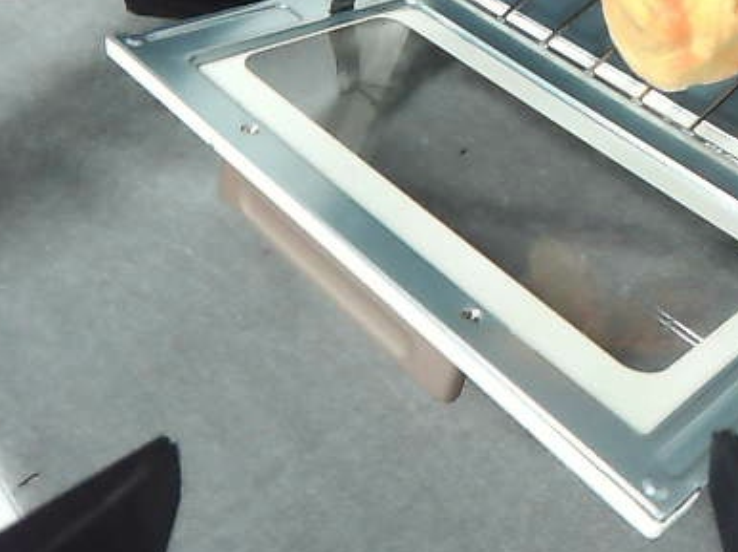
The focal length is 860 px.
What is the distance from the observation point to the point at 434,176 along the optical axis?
42.4cm

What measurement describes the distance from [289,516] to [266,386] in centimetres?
5.9

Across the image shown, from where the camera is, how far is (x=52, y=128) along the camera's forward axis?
498mm

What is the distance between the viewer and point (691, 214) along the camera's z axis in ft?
1.26

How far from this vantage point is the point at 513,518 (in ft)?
1.09

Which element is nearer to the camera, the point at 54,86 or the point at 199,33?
the point at 199,33

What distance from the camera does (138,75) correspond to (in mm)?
338

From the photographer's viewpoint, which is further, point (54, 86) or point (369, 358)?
point (54, 86)

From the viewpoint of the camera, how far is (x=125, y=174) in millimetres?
469

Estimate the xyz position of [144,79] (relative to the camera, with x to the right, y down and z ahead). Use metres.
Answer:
(-0.085, -0.075, 0.336)

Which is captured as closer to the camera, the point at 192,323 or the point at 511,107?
the point at 192,323

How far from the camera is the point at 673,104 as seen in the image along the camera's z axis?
13.94 inches

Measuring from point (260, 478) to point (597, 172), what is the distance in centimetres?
20.8

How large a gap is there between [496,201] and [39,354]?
226 millimetres

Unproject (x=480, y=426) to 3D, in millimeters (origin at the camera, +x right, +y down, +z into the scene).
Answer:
(46, 62, 353)

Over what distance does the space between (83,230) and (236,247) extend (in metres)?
0.09

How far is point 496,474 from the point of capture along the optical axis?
34.1 centimetres

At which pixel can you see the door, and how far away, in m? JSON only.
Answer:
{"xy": [448, 239], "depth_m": 0.288}
